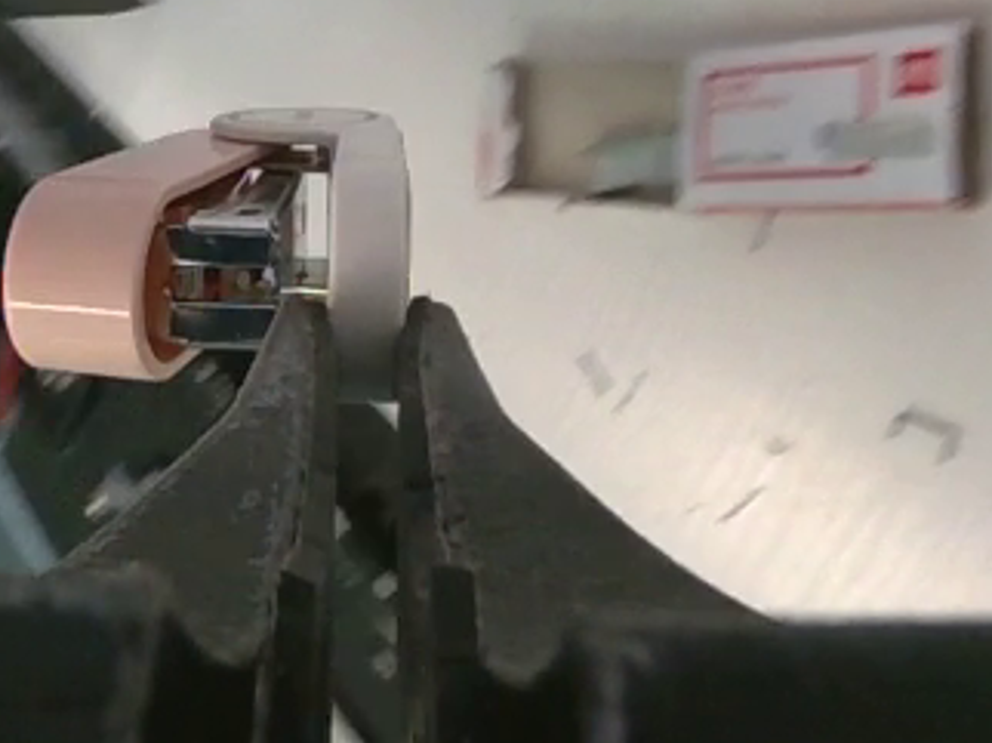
1. Camera distance of the pink stapler seen at 161,248?
(1) 14.1 centimetres (2) 8.2 centimetres (3) 4.7 centimetres
(1)
2. How broad is the box seen at 805,124?
(1) 1.7 centimetres (2) 3.8 centimetres
(2)
